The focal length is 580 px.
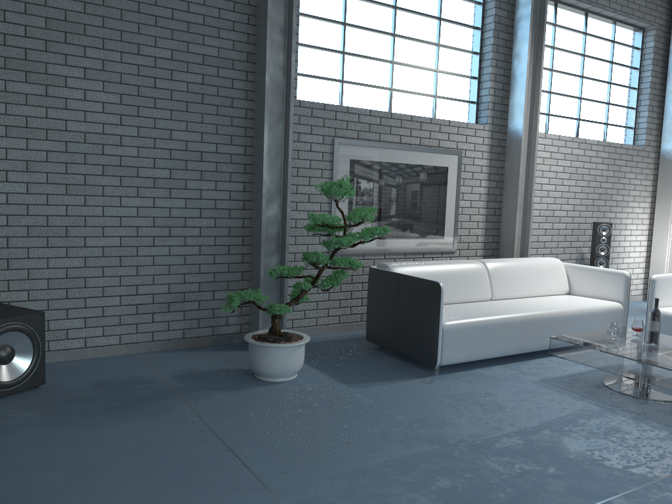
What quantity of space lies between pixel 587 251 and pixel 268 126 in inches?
176

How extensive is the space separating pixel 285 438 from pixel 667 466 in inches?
72.6

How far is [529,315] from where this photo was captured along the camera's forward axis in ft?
14.8

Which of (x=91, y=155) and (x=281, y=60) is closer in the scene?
(x=91, y=155)

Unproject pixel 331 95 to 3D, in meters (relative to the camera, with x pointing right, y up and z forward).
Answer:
(-0.04, 1.40, 5.19)

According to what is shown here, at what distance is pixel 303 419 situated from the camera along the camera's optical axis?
3178 mm

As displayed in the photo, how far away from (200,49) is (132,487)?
317cm

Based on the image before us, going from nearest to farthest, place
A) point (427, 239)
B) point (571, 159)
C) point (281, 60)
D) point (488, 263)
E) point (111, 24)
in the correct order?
point (111, 24) → point (281, 60) → point (488, 263) → point (427, 239) → point (571, 159)

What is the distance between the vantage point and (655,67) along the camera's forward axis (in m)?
7.36

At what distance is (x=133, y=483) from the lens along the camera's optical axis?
7.94 feet

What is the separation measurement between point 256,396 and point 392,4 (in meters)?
3.85

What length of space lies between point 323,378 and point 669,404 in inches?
86.5

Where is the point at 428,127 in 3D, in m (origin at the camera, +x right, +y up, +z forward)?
(0.89, 1.19, 5.56)

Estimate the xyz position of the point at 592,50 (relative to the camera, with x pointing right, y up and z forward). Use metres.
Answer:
(3.08, 2.42, 6.99)

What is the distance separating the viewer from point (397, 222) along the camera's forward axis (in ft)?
17.9

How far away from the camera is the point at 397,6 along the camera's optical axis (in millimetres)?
5443

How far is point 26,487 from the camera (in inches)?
92.8

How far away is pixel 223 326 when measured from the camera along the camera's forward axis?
4669 mm

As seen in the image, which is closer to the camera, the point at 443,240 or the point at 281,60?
the point at 281,60

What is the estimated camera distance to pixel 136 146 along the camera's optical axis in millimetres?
4181

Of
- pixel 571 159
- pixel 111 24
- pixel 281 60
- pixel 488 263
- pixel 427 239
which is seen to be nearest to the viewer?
pixel 111 24

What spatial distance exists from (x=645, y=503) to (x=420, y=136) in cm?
379

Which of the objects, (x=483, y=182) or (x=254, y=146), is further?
(x=483, y=182)
